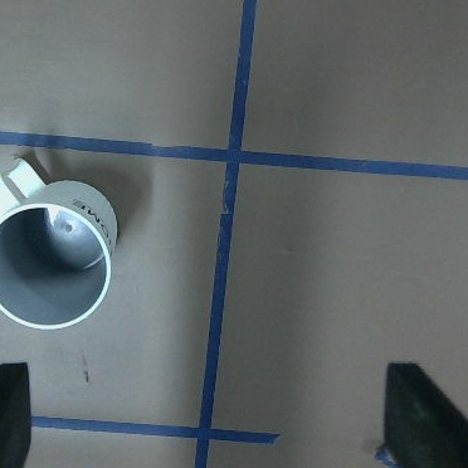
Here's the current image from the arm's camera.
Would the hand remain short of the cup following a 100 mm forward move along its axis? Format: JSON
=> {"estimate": true}
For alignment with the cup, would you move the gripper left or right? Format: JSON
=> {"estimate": "left"}
